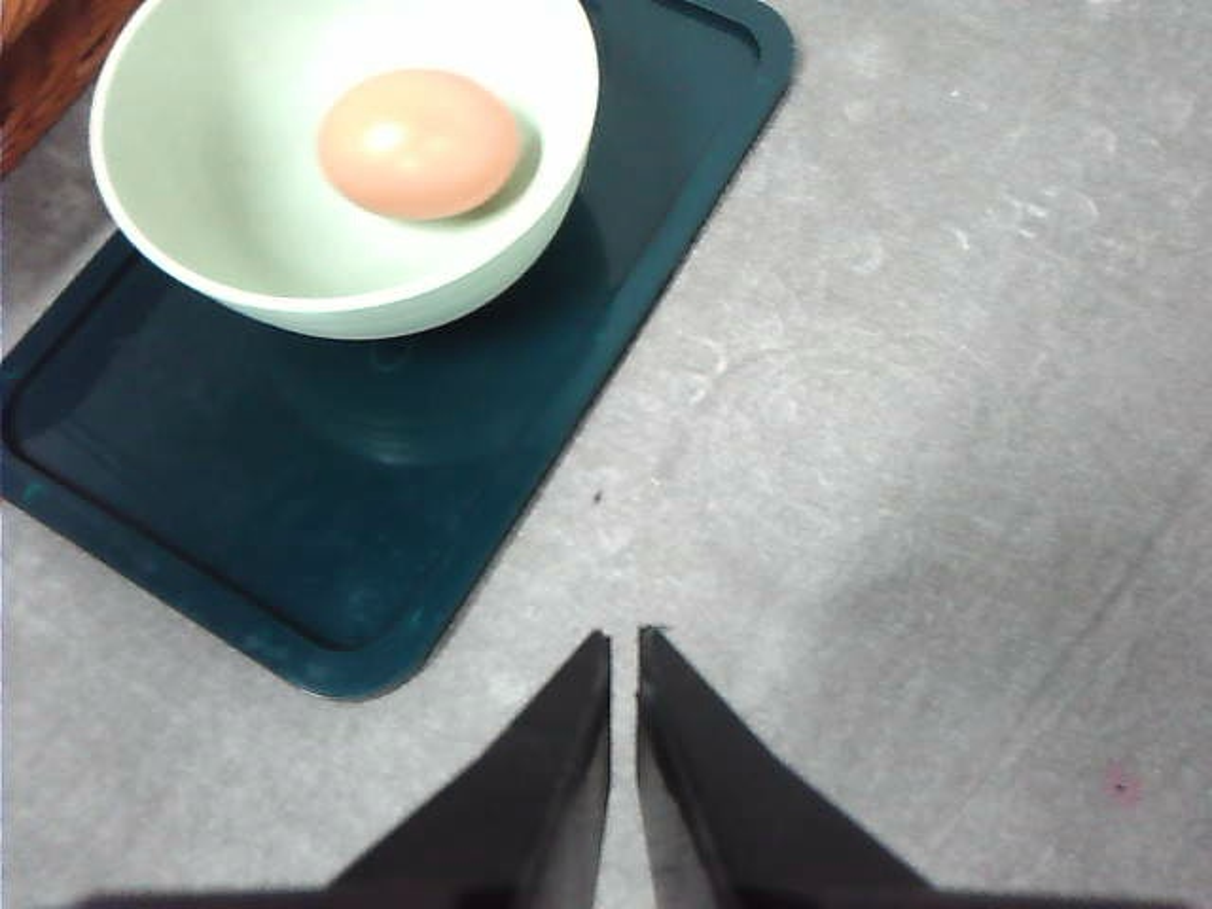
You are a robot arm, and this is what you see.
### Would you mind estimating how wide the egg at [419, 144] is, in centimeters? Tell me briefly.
Maybe 4.3cm.

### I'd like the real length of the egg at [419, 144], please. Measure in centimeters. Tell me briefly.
close to 6.1cm

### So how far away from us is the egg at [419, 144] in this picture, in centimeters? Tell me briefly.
Looks like 24.6cm.

